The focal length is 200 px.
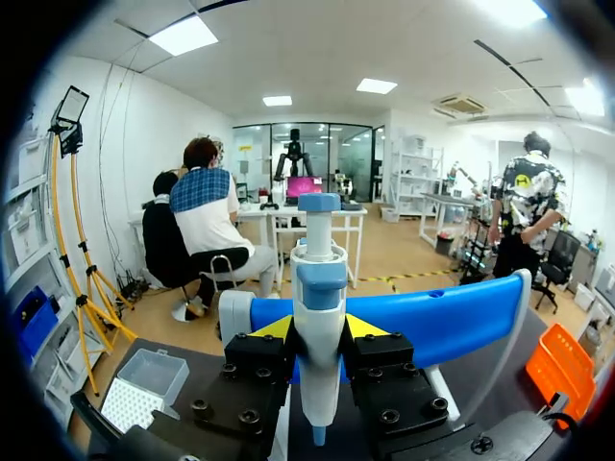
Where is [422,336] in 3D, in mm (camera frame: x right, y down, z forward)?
(79, 72, 126)

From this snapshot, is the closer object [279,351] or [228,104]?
[279,351]

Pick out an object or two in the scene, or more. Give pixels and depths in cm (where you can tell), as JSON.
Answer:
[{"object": "tip box", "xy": [145, 389]}, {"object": "blue pipette stand", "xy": [423, 318], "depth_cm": 12.5}]

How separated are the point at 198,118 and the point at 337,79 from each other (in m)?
2.644

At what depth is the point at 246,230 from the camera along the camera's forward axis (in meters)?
3.498

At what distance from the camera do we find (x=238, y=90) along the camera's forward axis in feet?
9.130

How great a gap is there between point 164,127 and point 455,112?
17.364ft

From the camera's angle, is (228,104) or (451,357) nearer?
(451,357)

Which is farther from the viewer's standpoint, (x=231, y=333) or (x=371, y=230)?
(x=371, y=230)

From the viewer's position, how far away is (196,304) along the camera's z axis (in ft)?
4.385

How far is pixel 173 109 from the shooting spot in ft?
6.865

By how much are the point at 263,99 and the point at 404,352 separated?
469.5 cm

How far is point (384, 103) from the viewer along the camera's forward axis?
138.46 inches

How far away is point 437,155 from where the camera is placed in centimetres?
392.8

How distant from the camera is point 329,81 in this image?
8.797ft

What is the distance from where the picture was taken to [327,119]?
482.5 cm

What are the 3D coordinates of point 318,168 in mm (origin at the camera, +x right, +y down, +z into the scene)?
(37, -1969, 5386)

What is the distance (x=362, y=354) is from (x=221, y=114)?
17.645 ft
